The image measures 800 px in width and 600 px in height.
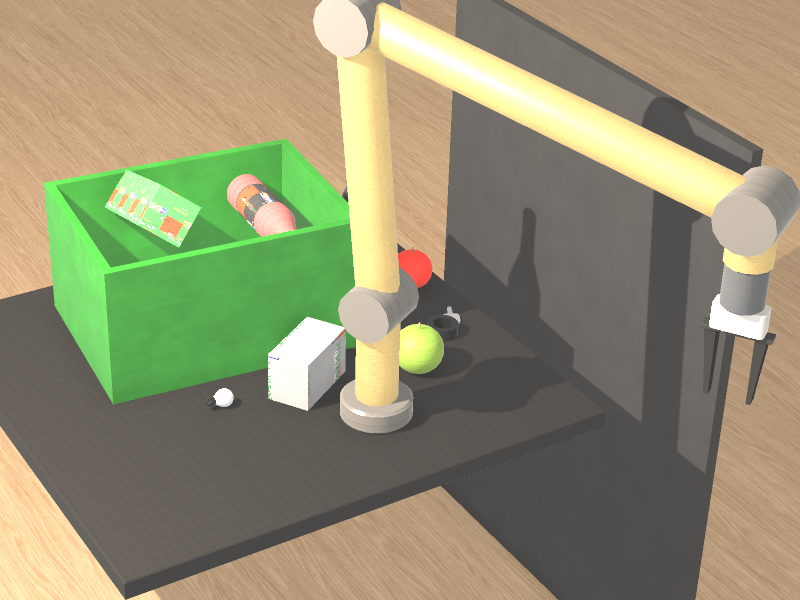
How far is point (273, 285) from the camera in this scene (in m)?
2.555

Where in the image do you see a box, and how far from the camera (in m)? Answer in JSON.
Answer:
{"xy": [153, 207], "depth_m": 2.506}

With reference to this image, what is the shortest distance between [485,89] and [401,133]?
109.73 inches

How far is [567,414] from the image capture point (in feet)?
8.335

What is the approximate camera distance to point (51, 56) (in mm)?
5322

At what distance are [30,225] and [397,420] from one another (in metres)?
2.171

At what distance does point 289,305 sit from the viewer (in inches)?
101.80

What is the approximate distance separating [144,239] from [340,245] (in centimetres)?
36.7

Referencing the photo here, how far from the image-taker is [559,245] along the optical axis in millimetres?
2928

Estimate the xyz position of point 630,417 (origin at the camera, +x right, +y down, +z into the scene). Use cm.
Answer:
(38.2, 19.5, 287.7)

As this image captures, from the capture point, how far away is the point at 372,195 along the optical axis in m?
2.317

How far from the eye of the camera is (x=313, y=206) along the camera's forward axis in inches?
106.84

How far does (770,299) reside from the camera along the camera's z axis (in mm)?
4193

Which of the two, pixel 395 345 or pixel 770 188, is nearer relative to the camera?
pixel 770 188

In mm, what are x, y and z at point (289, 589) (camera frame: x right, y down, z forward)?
(-206, 540, 3240)

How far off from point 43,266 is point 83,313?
1.699 m

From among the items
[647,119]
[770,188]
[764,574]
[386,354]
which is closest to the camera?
[770,188]

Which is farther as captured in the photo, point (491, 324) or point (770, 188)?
point (491, 324)
